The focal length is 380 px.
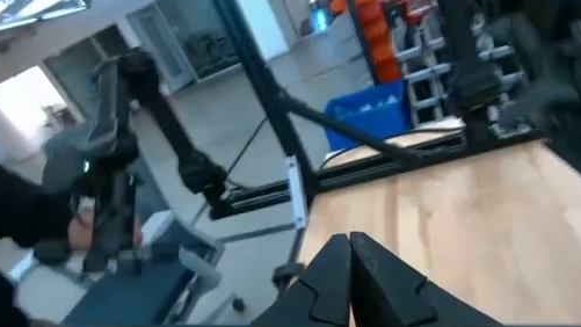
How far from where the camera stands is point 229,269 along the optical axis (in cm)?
222.1

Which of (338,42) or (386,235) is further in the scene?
(338,42)

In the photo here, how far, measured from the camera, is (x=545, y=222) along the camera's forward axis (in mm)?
502

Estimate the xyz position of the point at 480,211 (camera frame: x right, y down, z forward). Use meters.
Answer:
(0.303, 0.077, 0.575)

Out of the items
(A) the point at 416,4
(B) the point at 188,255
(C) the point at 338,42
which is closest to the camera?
(B) the point at 188,255

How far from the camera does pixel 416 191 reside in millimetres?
692

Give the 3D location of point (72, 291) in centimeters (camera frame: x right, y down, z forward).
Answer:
(-95.1, 56.2, 164.7)

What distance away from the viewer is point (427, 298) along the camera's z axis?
0.063m

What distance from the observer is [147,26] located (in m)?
5.298

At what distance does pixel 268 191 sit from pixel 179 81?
16.655ft

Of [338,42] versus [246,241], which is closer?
[246,241]

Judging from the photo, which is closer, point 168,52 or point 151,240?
point 151,240

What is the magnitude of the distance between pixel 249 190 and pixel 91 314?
86.1cm

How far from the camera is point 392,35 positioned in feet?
7.744

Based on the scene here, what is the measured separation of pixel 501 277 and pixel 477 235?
0.086 m

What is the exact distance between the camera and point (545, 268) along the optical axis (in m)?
0.442

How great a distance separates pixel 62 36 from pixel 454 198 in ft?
19.320

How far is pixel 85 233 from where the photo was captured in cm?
51.8

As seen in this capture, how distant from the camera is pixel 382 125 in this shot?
92.08 inches

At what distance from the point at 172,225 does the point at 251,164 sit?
2.304 meters

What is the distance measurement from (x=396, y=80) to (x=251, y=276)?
163.2 cm

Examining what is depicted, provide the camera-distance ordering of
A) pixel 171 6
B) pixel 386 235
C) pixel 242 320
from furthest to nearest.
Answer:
1. pixel 171 6
2. pixel 242 320
3. pixel 386 235

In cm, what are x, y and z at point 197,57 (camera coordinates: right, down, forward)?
(-132.0, -151.2, 551.4)
